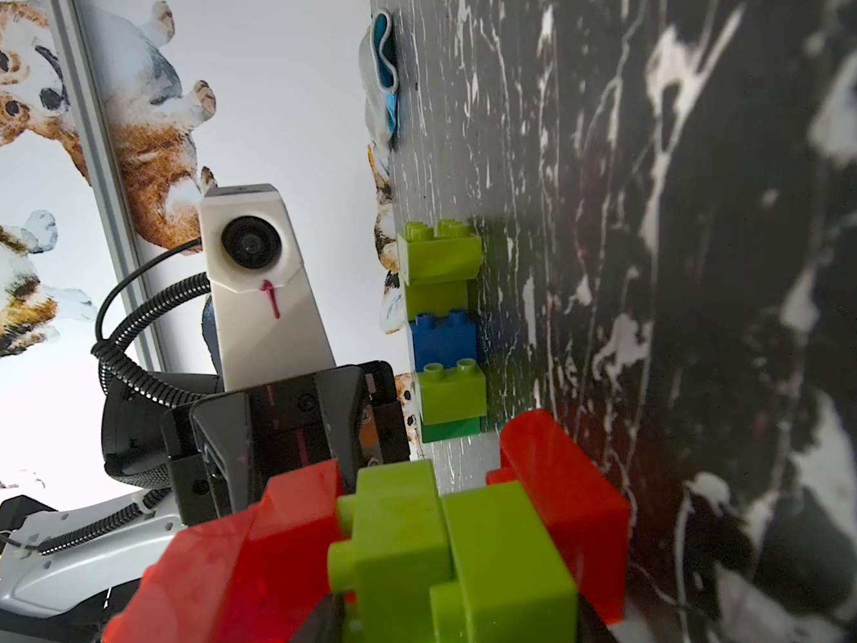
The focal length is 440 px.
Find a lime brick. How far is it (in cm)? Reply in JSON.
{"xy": [506, 611], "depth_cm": 6.9}
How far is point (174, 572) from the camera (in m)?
0.092
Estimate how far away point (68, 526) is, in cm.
30.2
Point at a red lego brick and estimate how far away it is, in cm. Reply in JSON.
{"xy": [580, 506], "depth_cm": 8.7}
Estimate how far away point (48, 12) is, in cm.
60.9
